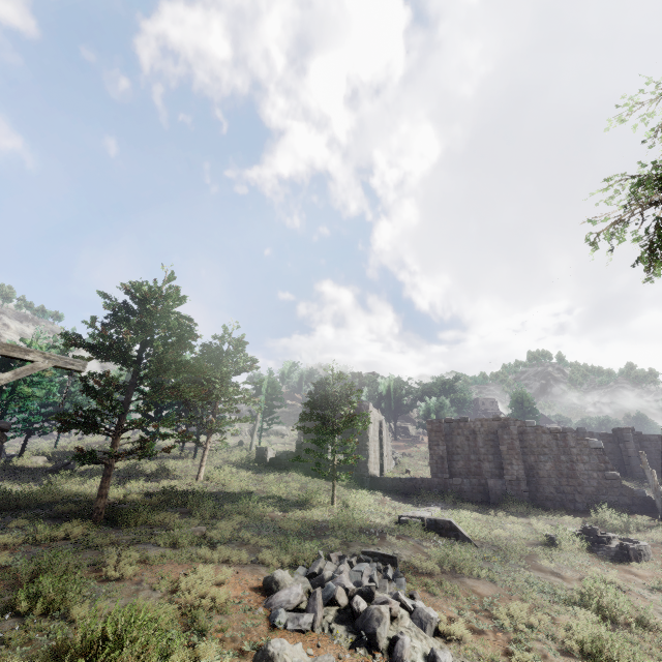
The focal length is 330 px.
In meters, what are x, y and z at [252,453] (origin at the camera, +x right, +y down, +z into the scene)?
(-8.54, 13.40, 36.19)

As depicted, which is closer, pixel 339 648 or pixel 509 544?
pixel 339 648

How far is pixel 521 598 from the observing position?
9883 millimetres

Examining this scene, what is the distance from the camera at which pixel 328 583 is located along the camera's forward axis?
26.0 ft

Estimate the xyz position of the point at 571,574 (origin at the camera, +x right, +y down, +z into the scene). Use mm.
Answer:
(9105, 9222, 12531)

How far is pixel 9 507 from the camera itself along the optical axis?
43.2ft

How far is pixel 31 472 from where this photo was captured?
72.4 ft

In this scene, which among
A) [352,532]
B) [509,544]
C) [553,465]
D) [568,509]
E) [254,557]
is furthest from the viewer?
[553,465]

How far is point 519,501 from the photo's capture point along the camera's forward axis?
22.3 metres

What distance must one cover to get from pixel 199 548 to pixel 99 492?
595 cm

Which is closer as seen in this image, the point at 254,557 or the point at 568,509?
the point at 254,557

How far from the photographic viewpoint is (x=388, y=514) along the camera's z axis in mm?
18203

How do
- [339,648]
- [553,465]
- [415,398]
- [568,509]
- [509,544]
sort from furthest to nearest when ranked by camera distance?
[415,398] > [553,465] > [568,509] > [509,544] > [339,648]

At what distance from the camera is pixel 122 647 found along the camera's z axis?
200 inches

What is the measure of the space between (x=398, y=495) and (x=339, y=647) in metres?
19.6

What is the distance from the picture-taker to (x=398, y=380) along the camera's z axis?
68250mm

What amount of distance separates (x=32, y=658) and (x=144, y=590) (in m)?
2.57

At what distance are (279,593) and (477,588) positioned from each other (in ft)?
21.0

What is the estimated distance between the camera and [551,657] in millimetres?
7242

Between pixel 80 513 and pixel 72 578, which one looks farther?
pixel 80 513

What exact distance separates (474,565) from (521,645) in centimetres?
489

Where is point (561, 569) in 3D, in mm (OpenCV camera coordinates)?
(9012, 9336, 12961)

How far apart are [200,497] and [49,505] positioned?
5992 mm
